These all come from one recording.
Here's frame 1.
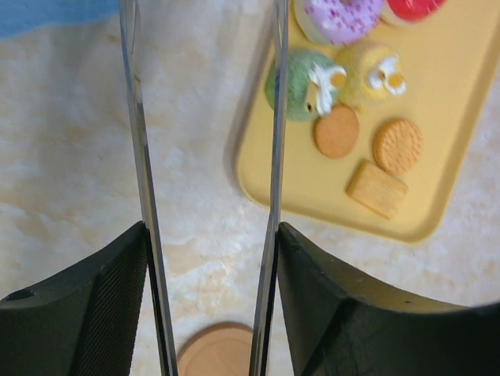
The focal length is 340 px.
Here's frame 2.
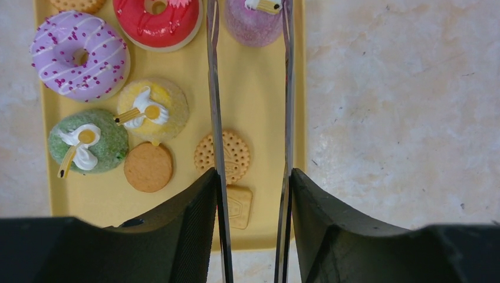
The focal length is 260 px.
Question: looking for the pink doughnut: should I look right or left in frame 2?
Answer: left

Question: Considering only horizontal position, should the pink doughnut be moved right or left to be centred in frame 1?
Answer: left

